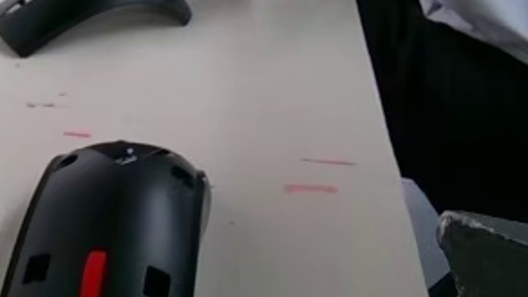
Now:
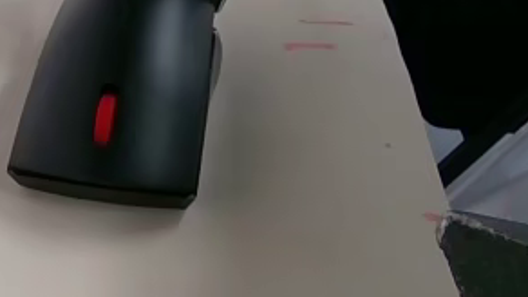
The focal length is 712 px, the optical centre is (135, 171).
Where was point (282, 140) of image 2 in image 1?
[276, 294]
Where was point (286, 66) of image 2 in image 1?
[285, 209]
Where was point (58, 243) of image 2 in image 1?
out of view
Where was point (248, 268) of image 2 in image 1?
out of view
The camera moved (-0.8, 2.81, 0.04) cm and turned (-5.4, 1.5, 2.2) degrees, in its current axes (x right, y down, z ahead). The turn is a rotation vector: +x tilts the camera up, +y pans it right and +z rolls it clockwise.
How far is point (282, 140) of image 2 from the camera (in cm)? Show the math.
In image 1: (276, 294)
Lens distortion: small
Corrected for the turn = (276, 294) rotated by (5.4, -1.5, -2.2) degrees = (258, 220)
Parallax in y = 220 - 140 = 80 px
Pixels from centre = 220 - 171 = 49 px
Depth = (focal length * move down - pixels from centre * move ahead) / parallax = (712 * 2.81 - 49 * 0.04) / 80 = (2000.72 - 1.96) / 80 = 1998.76 / 80 = 25.0 cm
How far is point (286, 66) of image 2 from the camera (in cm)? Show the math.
In image 1: (285, 209)
Lens distortion: small
Corrected for the turn = (285, 209) rotated by (5.4, -1.5, -2.2) degrees = (266, 136)
Parallax in y = 136 - 66 = 70 px
Pixels from centre = 136 - 171 = -35 px
Depth = (focal length * move down - pixels from centre * move ahead) / parallax = (712 * 2.81 - (-35) * 0.04) / 70 = (2000.72 - (-1.4)) / 70 = 2002.12 / 70 = 28.6 cm
